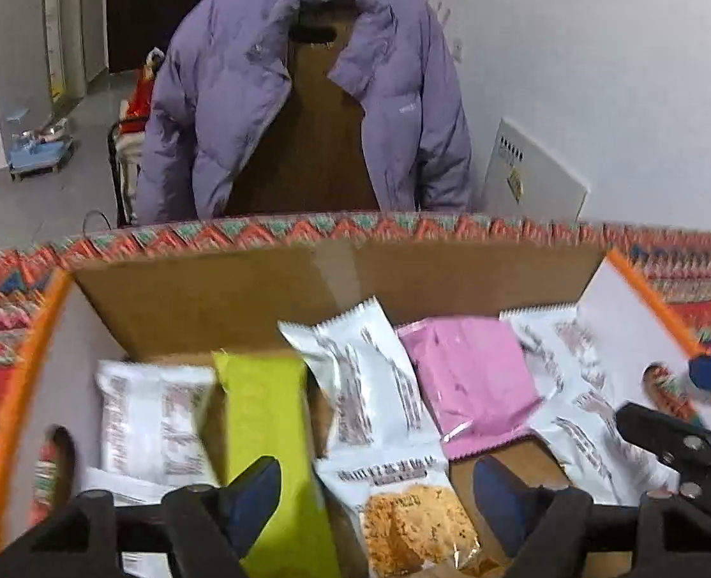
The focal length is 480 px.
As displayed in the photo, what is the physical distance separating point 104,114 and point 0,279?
305.9cm

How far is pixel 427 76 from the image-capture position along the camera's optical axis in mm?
891

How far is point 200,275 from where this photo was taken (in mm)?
236

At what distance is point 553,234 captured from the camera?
423mm

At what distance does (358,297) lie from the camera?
0.266 metres

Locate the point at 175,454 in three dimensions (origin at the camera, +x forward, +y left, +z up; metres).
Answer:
(0.186, 0.078, -0.069)

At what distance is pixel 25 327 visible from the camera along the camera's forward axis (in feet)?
0.870

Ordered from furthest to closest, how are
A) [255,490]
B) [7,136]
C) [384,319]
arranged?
[7,136]
[384,319]
[255,490]

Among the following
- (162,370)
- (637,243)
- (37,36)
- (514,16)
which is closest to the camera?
(162,370)

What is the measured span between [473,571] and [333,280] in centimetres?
16.2

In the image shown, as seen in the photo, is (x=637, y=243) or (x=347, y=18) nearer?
(x=637, y=243)

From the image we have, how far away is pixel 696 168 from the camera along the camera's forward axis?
0.659 metres

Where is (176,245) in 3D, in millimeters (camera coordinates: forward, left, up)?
(344, 135, 35)

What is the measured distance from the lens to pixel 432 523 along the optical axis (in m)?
0.180

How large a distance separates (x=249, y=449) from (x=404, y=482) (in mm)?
70

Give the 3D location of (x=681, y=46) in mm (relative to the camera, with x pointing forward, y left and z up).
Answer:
(636, -577, 467)

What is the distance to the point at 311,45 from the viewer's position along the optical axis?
847mm

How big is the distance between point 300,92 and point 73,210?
1445 millimetres

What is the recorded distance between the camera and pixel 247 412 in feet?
0.692

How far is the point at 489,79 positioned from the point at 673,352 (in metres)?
1.298

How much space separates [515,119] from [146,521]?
1.332 meters

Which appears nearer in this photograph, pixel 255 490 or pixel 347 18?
pixel 255 490

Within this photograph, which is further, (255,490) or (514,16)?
(514,16)
